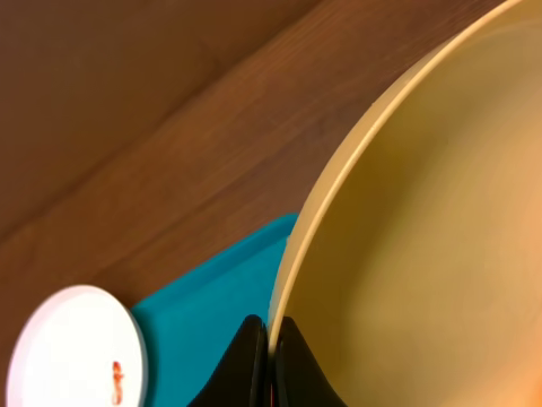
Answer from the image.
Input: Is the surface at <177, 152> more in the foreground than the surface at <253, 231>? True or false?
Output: False.
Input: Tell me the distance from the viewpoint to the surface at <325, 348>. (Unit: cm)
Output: 12 centimeters.
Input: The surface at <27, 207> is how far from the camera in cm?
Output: 55 centimeters.
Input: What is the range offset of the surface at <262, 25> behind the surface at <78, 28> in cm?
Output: 8 centimeters.
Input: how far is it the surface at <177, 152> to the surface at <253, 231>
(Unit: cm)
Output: 17 centimeters.
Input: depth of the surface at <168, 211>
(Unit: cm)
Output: 45 centimeters.
